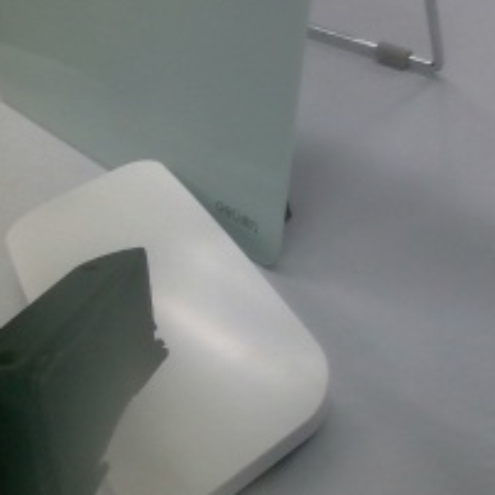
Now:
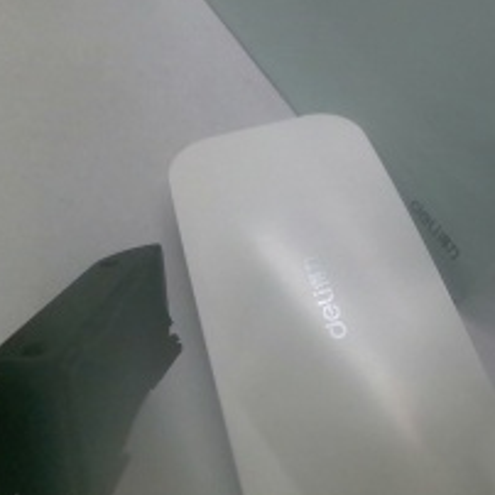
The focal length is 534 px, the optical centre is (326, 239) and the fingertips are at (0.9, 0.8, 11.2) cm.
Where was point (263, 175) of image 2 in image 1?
[84, 217]
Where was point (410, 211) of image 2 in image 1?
[212, 211]
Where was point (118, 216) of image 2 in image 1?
out of view
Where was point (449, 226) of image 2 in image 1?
[244, 209]
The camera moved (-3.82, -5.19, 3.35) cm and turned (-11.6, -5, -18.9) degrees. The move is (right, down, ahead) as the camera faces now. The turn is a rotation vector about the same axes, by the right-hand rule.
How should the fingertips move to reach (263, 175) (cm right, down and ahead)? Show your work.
Match in image 1: (84, 217)
Lens distortion: small
Corrected for the turn = (84, 217) rotated by (11.6, 5, 18.9) degrees = (166, 39)
Shift in y = 39 - 175 = -136 px
Pixels from centre = 39 - 239 = -200 px
Depth = (focal length * move down - pixels from centre * move ahead) / shift = (534 * (-5.19) - (-200) * 3.35) / (-136) = (-2771.46 - (-670)) / (-136) = -2101.46 / (-136) = 15.5 cm
Right of the camera = (x - centre x) * depth / focal length = (263 - 326) * 15.5 / 534 = -1.8 cm
Down from the camera = (y - centre y) * depth / focal length = (175 - 239) * 15.5 / 534 = -1.9 cm
Offset = (right, down, depth) - fingertips = (-1.8, -1.9, 15.5) - (0.9, 0.8, 11.2) = (-2.7, -2.7, 4.3) cm
If I closed now, would that point be between the fingertips? no
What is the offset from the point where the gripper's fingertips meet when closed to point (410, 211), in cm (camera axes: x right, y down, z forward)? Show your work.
Match in image 1: (212, 211)
Lens distortion: small
Corrected for the turn = (212, 211) rotated by (11.6, 5, 18.9) degrees = (289, 74)
Shift in y = 74 - 211 = -137 px
Pixels from centre = 74 - 239 = -165 px
Depth = (focal length * move down - pixels from centre * move ahead) / shift = (534 * (-5.19) - (-165) * 3.35) / (-137) = (-2771.46 - (-552.75)) / (-137) = -2218.71 / (-137) = 16.2 cm
Right of the camera = (x - centre x) * depth / focal length = (410 - 326) * 16.2 / 534 = 2.5 cm
Down from the camera = (y - centre y) * depth / focal length = (211 - 239) * 16.2 / 534 = -0.8 cm
Offset = (right, down, depth) - fingertips = (2.5, -0.8, 16.2) - (0.9, 0.8, 11.2) = (1.6, -1.6, 5.0) cm
If I closed now, would that point be between the fingertips? no
